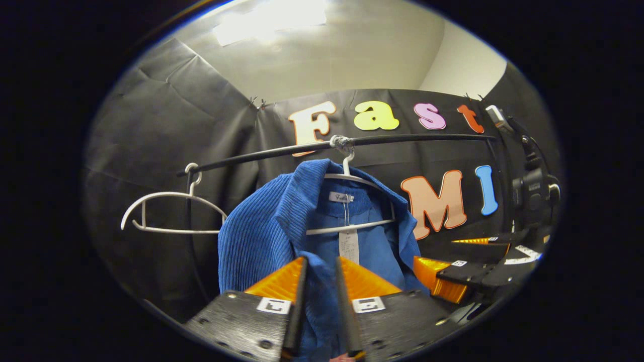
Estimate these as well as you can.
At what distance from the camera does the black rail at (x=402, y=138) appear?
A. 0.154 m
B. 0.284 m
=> B. 0.284 m
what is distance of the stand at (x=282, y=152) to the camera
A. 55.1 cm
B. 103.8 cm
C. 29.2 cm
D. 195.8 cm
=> C. 29.2 cm
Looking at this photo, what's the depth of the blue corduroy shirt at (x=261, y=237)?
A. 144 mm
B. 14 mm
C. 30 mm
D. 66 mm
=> A. 144 mm
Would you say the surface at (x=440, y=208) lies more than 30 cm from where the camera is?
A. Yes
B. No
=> A. Yes
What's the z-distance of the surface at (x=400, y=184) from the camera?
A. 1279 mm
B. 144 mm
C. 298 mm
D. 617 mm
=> D. 617 mm
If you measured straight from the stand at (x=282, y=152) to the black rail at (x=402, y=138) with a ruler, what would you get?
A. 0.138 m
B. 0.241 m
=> B. 0.241 m
